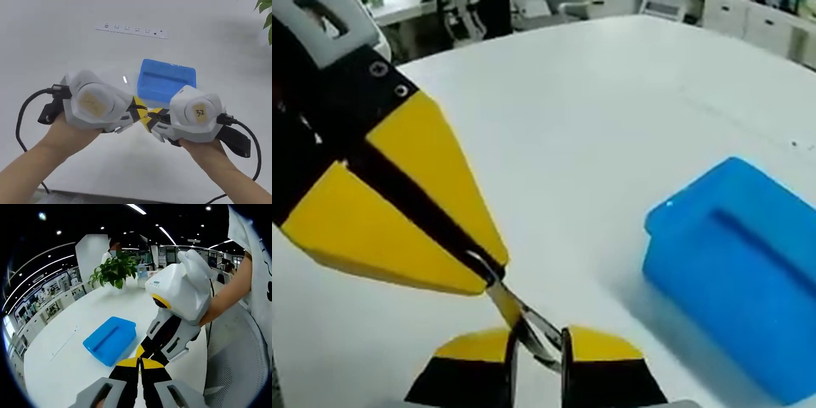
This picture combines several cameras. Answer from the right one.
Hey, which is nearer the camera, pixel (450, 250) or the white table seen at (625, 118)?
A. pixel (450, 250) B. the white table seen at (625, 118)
A. pixel (450, 250)
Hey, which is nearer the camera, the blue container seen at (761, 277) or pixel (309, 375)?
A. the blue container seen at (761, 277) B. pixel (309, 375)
B. pixel (309, 375)
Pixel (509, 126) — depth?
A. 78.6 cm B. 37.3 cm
B. 37.3 cm
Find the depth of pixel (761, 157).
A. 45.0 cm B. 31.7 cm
B. 31.7 cm
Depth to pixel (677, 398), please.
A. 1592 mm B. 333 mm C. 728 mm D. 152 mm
D. 152 mm
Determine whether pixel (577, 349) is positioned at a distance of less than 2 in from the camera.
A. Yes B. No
B. No
